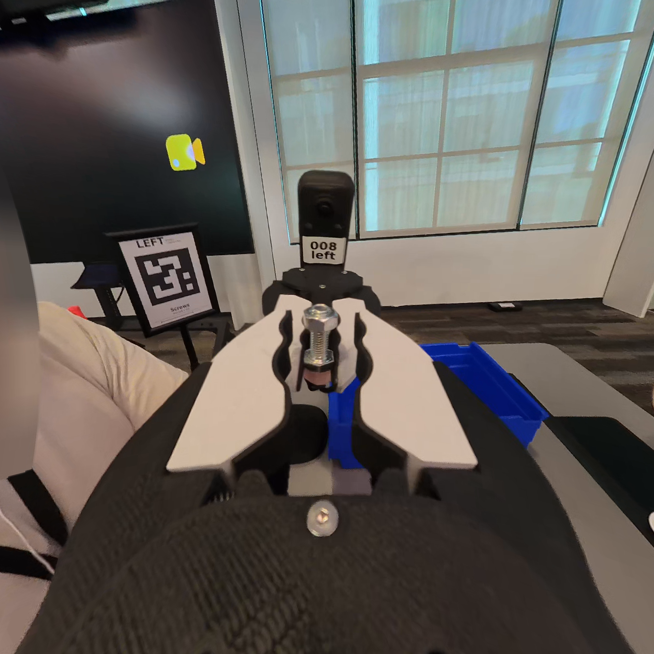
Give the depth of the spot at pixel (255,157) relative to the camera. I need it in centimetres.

247.3

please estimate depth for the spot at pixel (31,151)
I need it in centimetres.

129.7

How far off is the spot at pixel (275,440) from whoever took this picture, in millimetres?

70

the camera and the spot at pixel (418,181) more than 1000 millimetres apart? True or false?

true

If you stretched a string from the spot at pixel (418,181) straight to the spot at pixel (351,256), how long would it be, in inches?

36.4

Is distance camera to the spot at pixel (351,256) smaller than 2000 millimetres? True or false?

false

